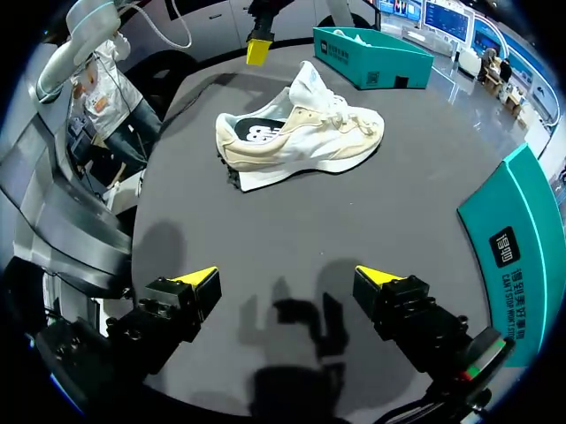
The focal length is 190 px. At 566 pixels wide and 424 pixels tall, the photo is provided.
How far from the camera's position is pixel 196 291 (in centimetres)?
7.5

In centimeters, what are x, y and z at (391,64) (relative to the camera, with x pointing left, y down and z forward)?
(-29.4, -38.8, 35.7)

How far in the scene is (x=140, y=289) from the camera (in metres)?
0.235

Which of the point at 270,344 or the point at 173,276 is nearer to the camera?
the point at 270,344

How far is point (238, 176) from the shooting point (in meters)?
0.300

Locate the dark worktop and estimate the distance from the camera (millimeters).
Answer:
(401, 208), 253 millimeters

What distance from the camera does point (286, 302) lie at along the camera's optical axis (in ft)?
0.704

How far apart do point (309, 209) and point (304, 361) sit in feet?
0.708

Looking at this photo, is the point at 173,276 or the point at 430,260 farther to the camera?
the point at 173,276

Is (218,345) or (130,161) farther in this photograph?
(130,161)

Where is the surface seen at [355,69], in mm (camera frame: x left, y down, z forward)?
(-193, -379, 406)

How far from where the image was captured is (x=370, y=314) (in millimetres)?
77

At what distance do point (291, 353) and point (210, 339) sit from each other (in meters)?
0.114

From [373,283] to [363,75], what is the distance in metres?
0.523

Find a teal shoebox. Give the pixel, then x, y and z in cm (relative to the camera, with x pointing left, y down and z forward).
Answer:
(376, 57), at (-23.6, -38.3, 34.0)

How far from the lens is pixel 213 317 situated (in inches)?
8.30

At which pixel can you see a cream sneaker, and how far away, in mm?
[301,132], 236 mm

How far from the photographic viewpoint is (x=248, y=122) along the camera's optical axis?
10.31 inches

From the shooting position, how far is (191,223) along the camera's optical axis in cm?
28.9

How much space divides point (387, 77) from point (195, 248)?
24.81 inches
